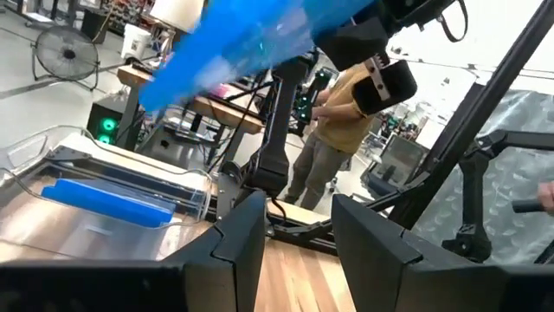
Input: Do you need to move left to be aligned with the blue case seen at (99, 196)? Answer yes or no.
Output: yes
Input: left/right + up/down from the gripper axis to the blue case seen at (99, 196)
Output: 22.8 centimetres to the left; 10.2 centimetres down
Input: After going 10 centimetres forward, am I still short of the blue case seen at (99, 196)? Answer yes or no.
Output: yes
